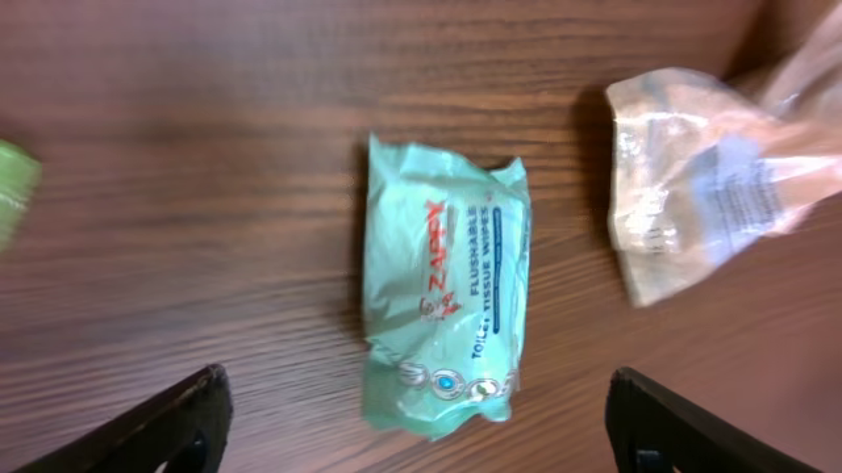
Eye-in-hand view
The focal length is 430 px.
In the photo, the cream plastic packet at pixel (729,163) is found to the right of the gripper.
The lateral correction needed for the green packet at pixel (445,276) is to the right.
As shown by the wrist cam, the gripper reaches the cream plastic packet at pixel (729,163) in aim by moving up.
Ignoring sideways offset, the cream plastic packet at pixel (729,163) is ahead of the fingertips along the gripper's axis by 5.3 inches.
